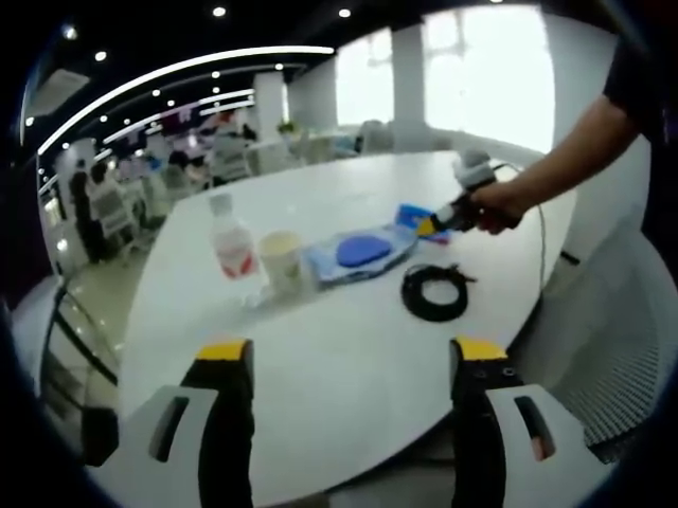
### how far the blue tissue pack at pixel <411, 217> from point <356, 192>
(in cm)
29.6cm

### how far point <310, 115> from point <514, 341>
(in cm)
611.5cm

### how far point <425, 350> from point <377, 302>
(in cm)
10.4cm

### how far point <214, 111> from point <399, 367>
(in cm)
661.5cm

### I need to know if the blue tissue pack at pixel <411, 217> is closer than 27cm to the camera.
no

